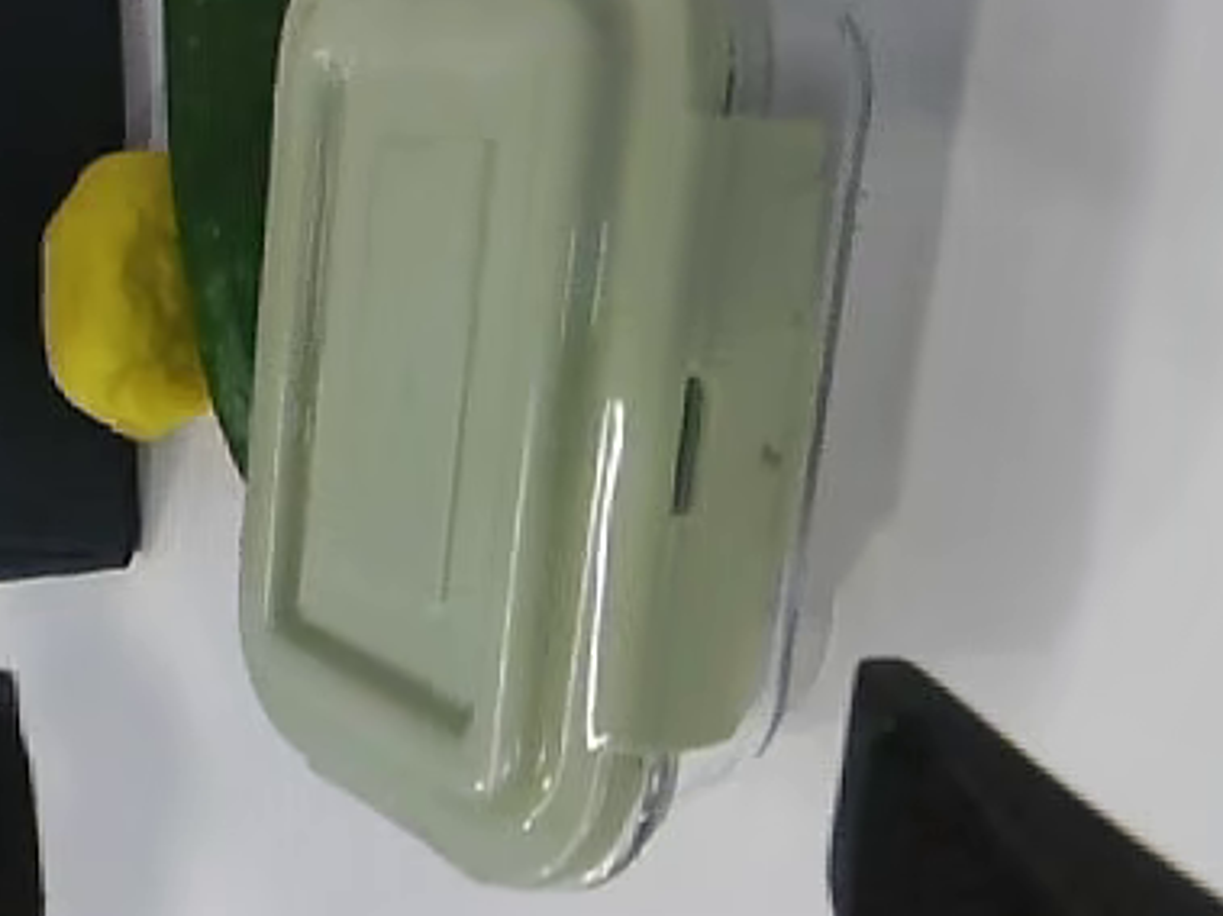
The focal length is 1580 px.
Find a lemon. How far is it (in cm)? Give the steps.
Location: (121, 314)
Edges: (92, 165), (139, 441)
Apparent size = √((139 − 92)² + (441 − 165)²) = 280 px
Actual size ≈ 6.7 cm
Depth = focal length × actual size / apparent size = 1580 × 6.7 / 280 = 37.8 cm
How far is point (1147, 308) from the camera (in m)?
0.21
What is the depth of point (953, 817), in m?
0.09
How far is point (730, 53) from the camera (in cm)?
20.4
